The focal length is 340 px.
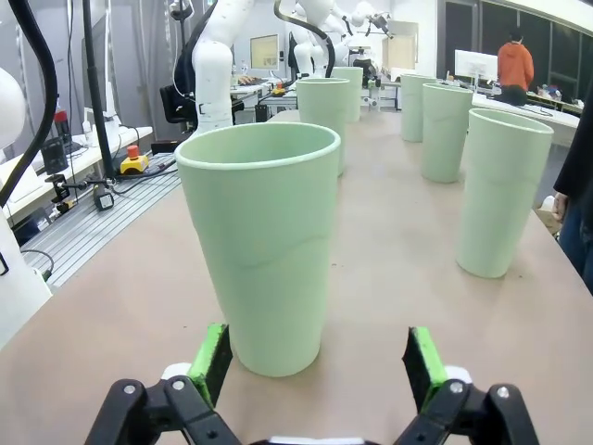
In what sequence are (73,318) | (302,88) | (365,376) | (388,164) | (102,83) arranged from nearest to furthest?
(365,376)
(73,318)
(302,88)
(388,164)
(102,83)

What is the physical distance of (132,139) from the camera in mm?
1085

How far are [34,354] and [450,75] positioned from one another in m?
6.204

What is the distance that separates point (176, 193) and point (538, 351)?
21.55 inches

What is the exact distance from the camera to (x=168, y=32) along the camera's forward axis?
12.222 ft

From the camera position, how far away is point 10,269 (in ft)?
1.120

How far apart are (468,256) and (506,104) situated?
77.76 inches

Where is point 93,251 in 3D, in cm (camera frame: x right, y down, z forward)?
(-45.6, 3.3, 65.8)

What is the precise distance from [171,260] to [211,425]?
0.324 meters

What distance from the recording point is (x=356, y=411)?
0.205 metres

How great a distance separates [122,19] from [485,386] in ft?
14.229

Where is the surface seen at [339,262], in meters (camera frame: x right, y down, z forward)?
(0.048, 0.027, 0.353)

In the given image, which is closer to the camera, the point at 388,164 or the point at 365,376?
the point at 365,376

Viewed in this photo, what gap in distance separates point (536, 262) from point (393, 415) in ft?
0.897

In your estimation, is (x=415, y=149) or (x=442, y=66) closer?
(x=415, y=149)

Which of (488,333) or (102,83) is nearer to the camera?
(488,333)

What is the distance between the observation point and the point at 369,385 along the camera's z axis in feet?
0.729

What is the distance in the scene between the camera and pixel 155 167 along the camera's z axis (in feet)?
3.480

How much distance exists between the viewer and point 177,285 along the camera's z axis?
331mm

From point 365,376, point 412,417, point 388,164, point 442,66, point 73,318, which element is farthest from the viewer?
point 442,66

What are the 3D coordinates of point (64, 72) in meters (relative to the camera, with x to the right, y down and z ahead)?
(-2.564, -1.832, 2.749)

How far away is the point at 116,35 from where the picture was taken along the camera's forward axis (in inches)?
114.76

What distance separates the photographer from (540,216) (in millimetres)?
1891
